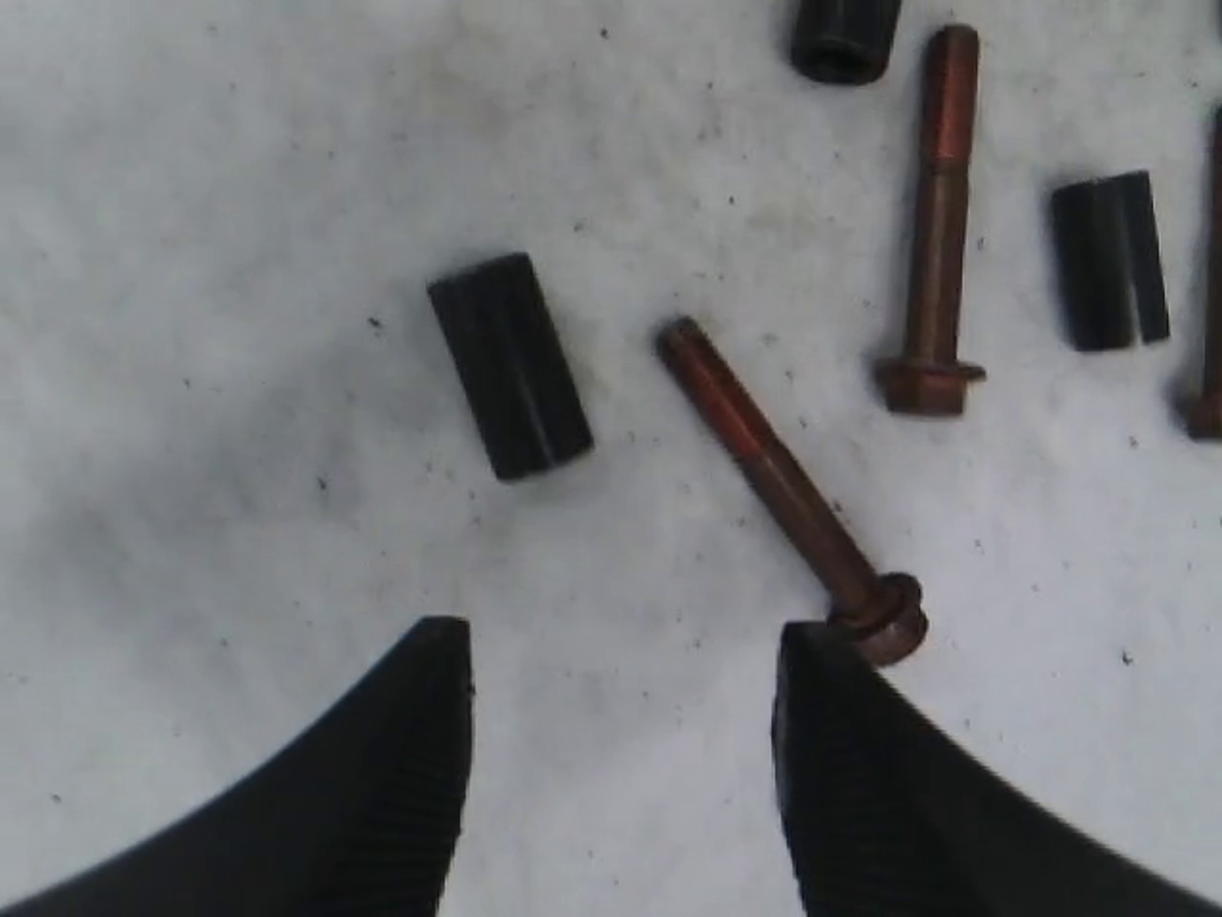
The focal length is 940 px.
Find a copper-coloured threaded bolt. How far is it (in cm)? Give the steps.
Location: (881, 612)
Opposite edges: (658, 347), (914, 648)
Size in pixels = √((914 − 658)² + (648 − 347)²) = 395 px
Real size ≈ 7.2 cm
Depth = focal length × real size ÷ size in pixels = 940 × 7.2 ÷ 395 = 17.1 cm
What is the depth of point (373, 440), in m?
0.16
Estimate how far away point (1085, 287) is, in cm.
19.1
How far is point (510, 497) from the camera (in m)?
0.16
